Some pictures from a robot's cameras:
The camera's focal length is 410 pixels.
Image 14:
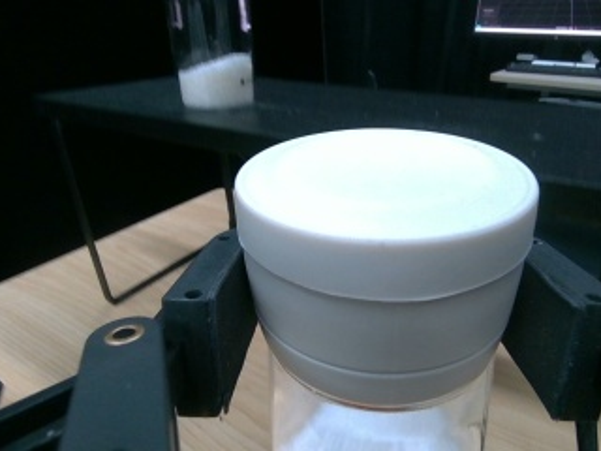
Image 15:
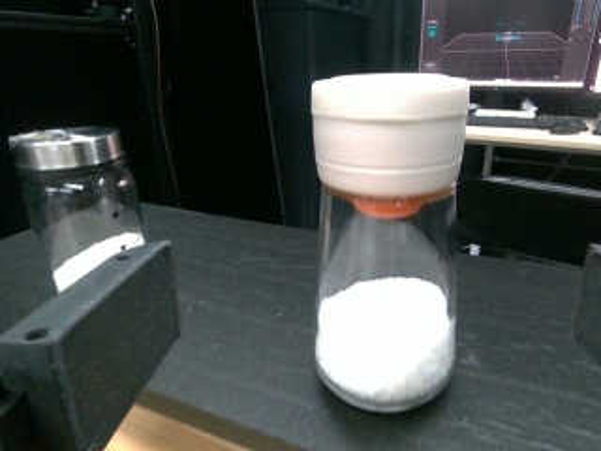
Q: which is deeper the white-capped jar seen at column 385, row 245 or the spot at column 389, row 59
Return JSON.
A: {"estimate": "spot at column 389, row 59"}
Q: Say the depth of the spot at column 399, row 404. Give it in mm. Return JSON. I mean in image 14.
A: {"estimate_mm": 74}
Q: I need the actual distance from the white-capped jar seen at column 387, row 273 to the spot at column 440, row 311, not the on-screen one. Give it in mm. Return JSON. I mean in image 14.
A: {"estimate_mm": 12}
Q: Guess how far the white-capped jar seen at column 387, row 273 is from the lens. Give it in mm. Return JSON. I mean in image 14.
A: {"estimate_mm": 61}
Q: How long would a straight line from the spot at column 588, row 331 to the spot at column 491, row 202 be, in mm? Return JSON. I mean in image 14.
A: {"estimate_mm": 27}
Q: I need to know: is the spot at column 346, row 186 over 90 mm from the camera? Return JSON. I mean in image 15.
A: {"estimate": true}
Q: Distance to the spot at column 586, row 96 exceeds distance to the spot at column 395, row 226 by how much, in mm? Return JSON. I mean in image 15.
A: {"estimate_mm": 1442}
